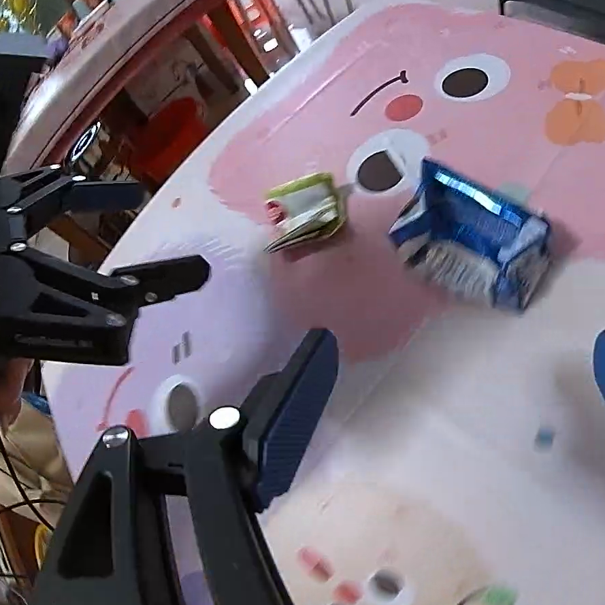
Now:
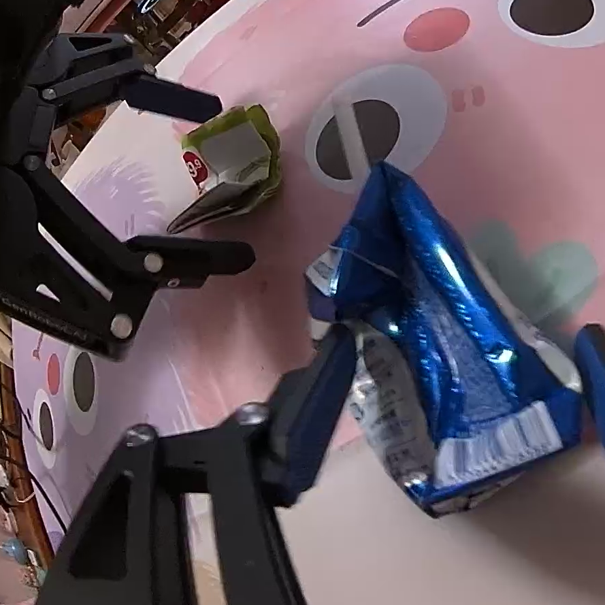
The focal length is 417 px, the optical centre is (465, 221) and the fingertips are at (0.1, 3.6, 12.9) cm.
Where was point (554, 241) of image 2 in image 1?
[503, 183]
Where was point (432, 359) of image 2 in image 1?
[477, 239]
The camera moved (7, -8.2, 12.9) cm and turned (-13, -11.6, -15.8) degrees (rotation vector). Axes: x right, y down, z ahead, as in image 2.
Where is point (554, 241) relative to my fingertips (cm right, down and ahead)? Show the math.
Same point in image 1: (503, 183)
Lens distortion: small
Corrected for the turn = (503, 183) rotated by (13, 11.6, 15.8) degrees = (618, 106)
Disparity in y = 106 - 241 = -135 px
Pixels from centre = 106 - 221 = -115 px
Depth = (focal length * move down - pixels from centre * move ahead) / disparity = (417 * (-8.2) - (-115) * 12.9) / (-135) = (-3419.4 - (-1483.5)) / (-135) = -1935.9 / (-135) = 14.3 cm
Right of the camera = (x - centre x) * depth / focal length = (554 - 465) * 14.3 / 417 = 3.1 cm
Down from the camera = (y - centre y) * depth / focal length = (241 - 221) * 14.3 / 417 = 0.7 cm
Offset = (right, down, depth) - fingertips = (3.1, 0.7, 14.3) - (0.1, 3.6, 12.9) = (3.0, -2.9, 1.4) cm
Between the fingers? no
